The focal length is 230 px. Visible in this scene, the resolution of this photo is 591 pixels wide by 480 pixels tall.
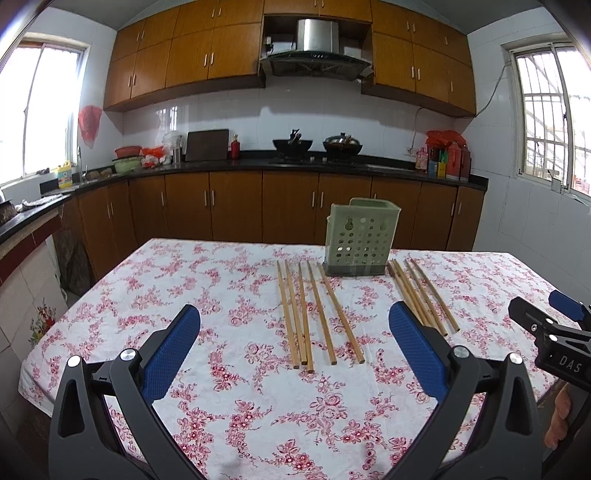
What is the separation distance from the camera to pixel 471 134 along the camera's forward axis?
1.572m

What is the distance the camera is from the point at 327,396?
20.1 centimetres

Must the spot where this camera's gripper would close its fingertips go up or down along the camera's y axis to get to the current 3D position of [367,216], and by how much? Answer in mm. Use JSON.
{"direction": "up", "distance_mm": 77}

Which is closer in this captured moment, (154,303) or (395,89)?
(154,303)

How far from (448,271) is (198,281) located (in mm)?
565

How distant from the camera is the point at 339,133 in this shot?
1.907m

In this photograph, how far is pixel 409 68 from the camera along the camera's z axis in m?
1.327

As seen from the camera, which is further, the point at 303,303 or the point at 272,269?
the point at 272,269

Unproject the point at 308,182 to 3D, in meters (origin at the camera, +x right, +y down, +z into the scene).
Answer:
(0.091, -0.389, 1.518)

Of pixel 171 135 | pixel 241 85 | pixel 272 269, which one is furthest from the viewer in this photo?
pixel 171 135

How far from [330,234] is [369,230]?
2.93 inches

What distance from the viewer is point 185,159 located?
1.920 meters

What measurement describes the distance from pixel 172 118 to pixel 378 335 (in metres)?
2.450

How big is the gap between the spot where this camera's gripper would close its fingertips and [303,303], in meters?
0.234

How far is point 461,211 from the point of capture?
1.575 meters

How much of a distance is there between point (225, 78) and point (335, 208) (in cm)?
172.0

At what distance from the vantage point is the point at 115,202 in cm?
133.7

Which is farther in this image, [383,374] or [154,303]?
[154,303]

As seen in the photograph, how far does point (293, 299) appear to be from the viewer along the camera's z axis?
36.6 cm

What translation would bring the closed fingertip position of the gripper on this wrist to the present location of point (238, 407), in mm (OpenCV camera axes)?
(-58, 137, 52)

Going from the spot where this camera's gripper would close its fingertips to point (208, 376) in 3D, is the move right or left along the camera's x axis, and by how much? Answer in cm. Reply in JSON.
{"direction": "left", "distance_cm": 9.9}

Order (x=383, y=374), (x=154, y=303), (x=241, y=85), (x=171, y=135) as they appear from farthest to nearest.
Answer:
(x=171, y=135) → (x=241, y=85) → (x=154, y=303) → (x=383, y=374)

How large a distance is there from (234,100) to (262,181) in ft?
3.277

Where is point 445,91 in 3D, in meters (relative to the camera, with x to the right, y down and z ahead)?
(1.352, -1.333, 1.375)

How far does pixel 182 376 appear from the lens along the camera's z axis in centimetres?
20.6

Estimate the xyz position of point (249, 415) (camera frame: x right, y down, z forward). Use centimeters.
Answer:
(-4.5, 17.6, 17.6)

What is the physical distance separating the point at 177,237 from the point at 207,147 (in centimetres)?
87.1
